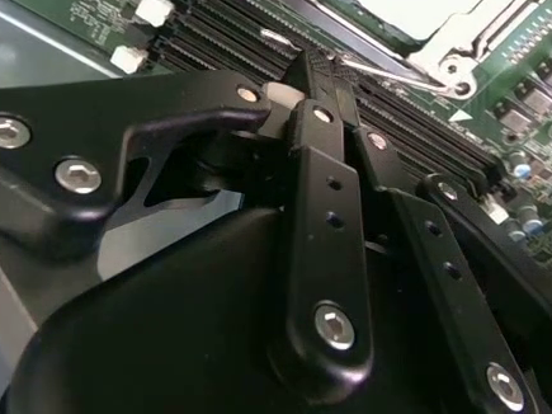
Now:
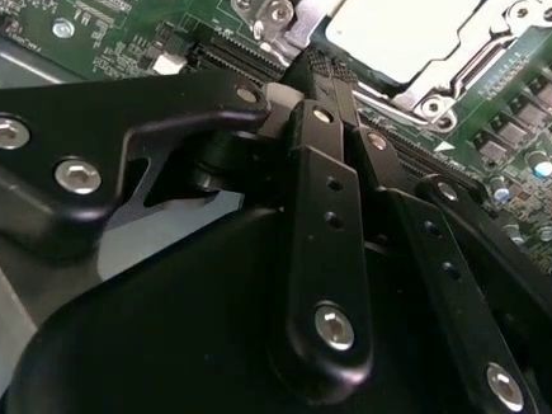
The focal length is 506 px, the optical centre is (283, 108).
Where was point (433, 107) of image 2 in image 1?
[451, 69]
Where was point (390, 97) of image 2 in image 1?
[403, 56]
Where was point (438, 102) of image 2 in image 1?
[457, 63]
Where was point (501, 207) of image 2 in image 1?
[520, 186]
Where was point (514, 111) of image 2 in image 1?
[541, 76]
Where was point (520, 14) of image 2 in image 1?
out of view
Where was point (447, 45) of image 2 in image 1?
out of view
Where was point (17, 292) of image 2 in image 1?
on the gripper
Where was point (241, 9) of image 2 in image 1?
out of view
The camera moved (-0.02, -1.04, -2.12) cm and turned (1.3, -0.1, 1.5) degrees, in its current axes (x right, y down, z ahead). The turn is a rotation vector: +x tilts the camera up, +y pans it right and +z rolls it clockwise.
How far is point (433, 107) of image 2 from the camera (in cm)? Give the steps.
Match in image 1: (451, 69)
Lens distortion: small
With the camera's turn undone = (451, 69) rotated by (-1.3, 0.1, -1.5) degrees = (451, 76)
Shift in y = 76 - 107 = -31 px
Pixels from centre = 76 - 108 = -32 px
Depth = (focal length · move down - pixels from centre · move ahead) / shift = (506 · (-1.04) - (-32) · (-2.12)) / (-31) = (-526.24 - 67.84) / (-31) = -594.08 / (-31) = 19.2 cm
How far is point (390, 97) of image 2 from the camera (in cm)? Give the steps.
Match in image 1: (403, 56)
Lens distortion: small
With the camera's turn undone = (403, 56) rotated by (-1.3, 0.1, -1.5) degrees = (402, 64)
Shift in y = 64 - 97 = -33 px
Pixels from centre = 64 - 108 = -44 px
Depth = (focal length · move down - pixels from centre · move ahead) / shift = (506 · (-1.04) - (-44) · (-2.12)) / (-33) = (-526.24 - 93.28) / (-33) = -619.52 / (-33) = 18.8 cm
